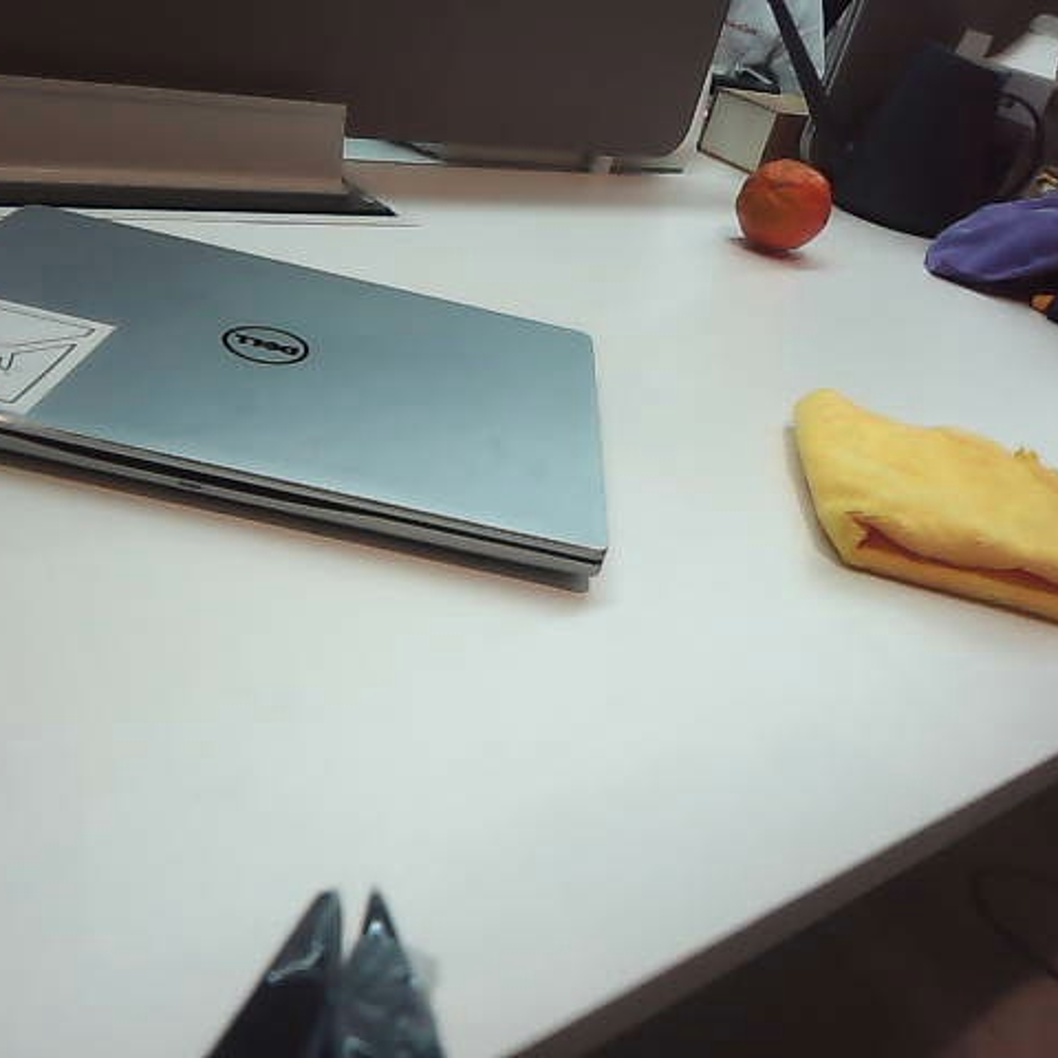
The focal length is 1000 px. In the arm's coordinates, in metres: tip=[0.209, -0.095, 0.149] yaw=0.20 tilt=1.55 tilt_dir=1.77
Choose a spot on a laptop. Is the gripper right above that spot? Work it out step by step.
Laptop: at (234, 389)
Going straight down, the gripper lands: below the picture
Offset right in the picture ~ -0.073 m
Offset up in the picture ~ 0.335 m
Picture right, in the arm's axes = (cos(yaw), sin(yaw)) = (cos(0.20), sin(0.20)) = (0.980, 0.199)
Picture up, in the arm's axes = (-sin(yaw), cos(yaw)) = (-0.199, 0.980)
Move = offset right * picture right + offset up * picture up = -0.073 * (0.980, 0.199) + 0.335 * (-0.199, 0.980) = (-0.138, 0.314) m
New position = tip + move = (0.209, -0.095) + (-0.138, 0.314) = (0.071, 0.219) m
Distance to move = sqrt((-0.138)**2 + 0.314**2) = 0.343 m
Lined up (within 0.02 m)? 0.343 >= 0.02, so no
